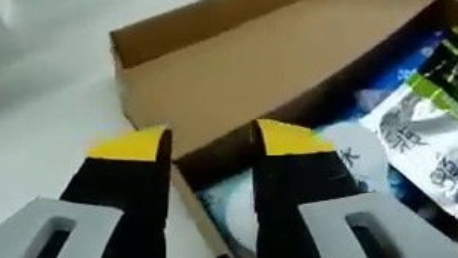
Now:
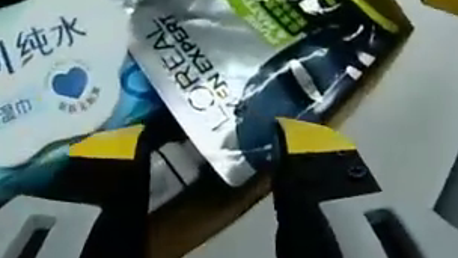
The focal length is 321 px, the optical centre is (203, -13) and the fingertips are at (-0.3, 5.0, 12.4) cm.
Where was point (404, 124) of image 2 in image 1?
out of view
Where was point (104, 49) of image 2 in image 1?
[373, 163]
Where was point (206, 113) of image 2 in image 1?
[442, 184]
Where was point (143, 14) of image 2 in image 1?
[386, 131]
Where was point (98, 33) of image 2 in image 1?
[366, 154]
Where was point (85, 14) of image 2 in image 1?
[354, 143]
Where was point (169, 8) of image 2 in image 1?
[400, 122]
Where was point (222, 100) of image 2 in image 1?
[450, 173]
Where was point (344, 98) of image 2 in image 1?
out of view
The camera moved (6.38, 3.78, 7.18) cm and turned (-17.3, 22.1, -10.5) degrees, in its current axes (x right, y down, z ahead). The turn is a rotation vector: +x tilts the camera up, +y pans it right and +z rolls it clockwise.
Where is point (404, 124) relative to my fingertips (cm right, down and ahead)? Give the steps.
In image 1: out of view, so can't triangulate
Depth ≈ 25.4 cm
Right of the camera ≈ 20.2 cm
Down from the camera ≈ 13.8 cm
From the fingertips = (right, down, depth) − fingertips = (20.2, 13.8, 25.4) − (-0.3, 5.0, 12.4) = (20.5, 8.8, 13.0) cm
Would closing now pinch that exact spot? no
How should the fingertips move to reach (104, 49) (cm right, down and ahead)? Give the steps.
In image 1: (373, 163)
Lens distortion: too large to triangulate
Depth ≈ 14.1 cm
Right of the camera ≈ -4.6 cm
Down from the camera ≈ 2.9 cm
From the fingertips = (right, down, depth) − fingertips = (-4.6, 2.9, 14.1) − (-0.3, 5.0, 12.4) = (-4.3, -2.1, 1.7) cm
Would closing now pinch that exact spot? no
